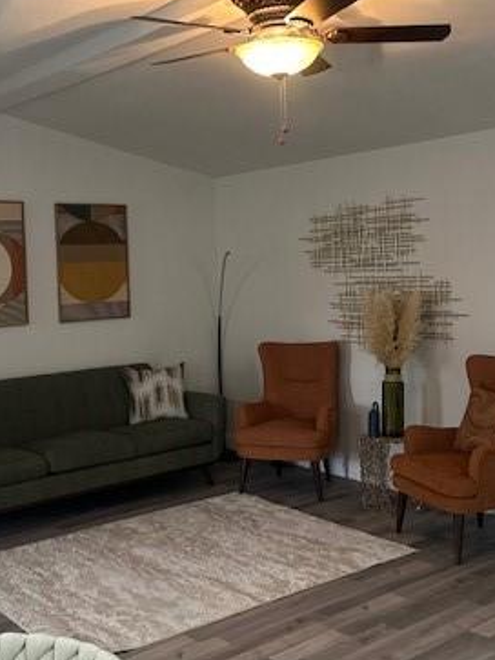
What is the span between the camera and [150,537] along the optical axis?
482cm

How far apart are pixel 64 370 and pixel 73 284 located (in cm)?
61

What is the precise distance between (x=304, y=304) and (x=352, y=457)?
113 centimetres

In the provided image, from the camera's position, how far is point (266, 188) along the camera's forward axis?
6438mm

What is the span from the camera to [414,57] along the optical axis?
4056 millimetres

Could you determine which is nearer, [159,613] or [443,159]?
[159,613]

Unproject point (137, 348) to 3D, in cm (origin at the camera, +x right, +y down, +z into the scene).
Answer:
(-84, 13, 643)

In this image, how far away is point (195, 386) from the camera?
687 centimetres

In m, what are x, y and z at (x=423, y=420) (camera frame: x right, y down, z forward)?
(1.11, 0.57, 5.53)

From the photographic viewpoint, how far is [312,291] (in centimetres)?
621

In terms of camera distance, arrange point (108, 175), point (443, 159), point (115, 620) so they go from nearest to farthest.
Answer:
point (115, 620) → point (443, 159) → point (108, 175)

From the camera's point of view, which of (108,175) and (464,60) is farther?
(108,175)

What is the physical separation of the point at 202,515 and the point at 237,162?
8.60ft

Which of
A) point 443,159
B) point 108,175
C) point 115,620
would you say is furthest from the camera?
point 108,175

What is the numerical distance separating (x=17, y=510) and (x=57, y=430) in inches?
25.0

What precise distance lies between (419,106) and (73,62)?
196 centimetres

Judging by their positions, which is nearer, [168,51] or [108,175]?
[168,51]

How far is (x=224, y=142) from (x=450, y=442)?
98.2 inches

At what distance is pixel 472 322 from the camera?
5.19 m

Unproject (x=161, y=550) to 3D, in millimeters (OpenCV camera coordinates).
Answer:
(-464, 1166, 4613)

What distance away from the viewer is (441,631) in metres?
3.63

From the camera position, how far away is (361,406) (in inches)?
234

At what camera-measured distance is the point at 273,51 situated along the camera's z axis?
2.81 meters
